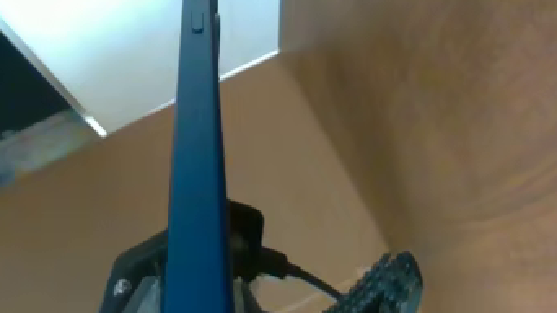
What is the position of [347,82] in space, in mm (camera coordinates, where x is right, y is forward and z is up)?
(86, 698, 96)

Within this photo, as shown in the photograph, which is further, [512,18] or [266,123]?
[266,123]

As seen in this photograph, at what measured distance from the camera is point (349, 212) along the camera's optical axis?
900 millimetres

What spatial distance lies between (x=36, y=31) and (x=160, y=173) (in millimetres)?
379

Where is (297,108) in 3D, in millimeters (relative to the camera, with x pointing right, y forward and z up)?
(30, 953, 86)

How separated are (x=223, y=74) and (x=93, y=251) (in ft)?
1.30

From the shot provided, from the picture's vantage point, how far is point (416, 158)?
602 millimetres

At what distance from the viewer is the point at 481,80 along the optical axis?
1.356ft

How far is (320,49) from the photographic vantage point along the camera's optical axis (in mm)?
738

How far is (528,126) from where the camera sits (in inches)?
15.34

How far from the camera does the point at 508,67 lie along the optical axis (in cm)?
37.6

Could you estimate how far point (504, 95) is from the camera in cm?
39.7

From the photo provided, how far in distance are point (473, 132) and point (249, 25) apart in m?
0.48

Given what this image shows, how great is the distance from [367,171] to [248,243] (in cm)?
53.7

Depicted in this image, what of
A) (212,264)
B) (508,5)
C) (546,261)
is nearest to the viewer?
(212,264)

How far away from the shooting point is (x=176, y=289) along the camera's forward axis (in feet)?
0.24

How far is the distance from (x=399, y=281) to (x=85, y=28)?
59.1 centimetres

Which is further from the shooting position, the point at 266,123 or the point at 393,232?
the point at 266,123

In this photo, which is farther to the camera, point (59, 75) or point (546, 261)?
point (59, 75)

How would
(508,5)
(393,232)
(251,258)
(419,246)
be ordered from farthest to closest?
(393,232)
(419,246)
(508,5)
(251,258)

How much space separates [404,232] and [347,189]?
0.543ft

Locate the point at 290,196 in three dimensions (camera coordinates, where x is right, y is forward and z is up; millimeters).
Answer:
(17, 914, -66)

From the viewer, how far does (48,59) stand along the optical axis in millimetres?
685
